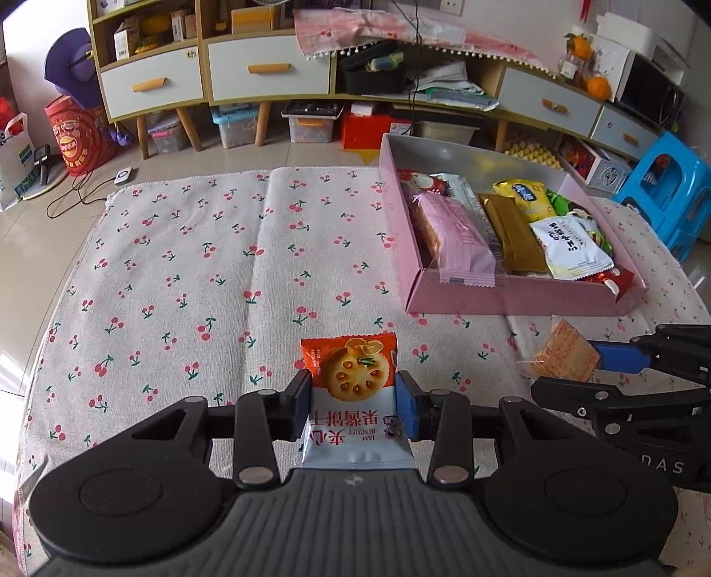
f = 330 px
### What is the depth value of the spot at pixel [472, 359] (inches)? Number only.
8

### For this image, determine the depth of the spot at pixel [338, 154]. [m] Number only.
0.99

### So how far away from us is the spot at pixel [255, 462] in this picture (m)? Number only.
0.06

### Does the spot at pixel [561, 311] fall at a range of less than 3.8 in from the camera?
No

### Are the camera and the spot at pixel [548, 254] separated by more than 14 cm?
Yes

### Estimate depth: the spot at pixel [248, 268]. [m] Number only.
0.25

